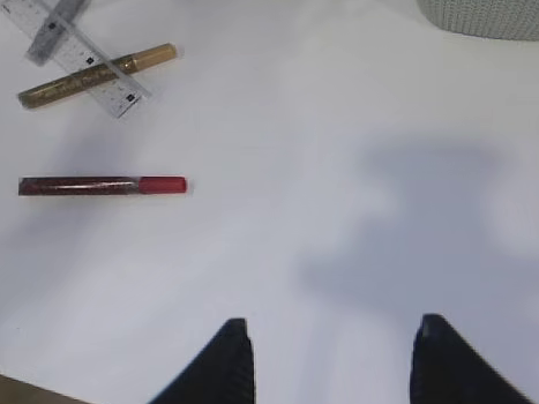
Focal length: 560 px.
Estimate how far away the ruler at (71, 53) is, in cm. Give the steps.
True span ≈ 3.4 cm
Endpoints: (60, 66), (86, 37)
Apparent span = sqrt((86 - 60)^2 + (66 - 37)^2) = 39 px
Distance = focal length * true span / apparent span = 560 * 3.4 / 39 = 48.8 cm
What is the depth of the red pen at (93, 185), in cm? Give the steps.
True span ≈ 13.2 cm
Endpoints: (18, 186), (186, 184)
Apparent span = sqrt((186 - 18)^2 + (186 - 184)^2) = 168 px
Distance = focal length * true span / apparent span = 560 * 13.2 / 168 = 44.0 cm
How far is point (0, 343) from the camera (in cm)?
42.0
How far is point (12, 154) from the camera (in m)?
0.463
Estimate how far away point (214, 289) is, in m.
0.417
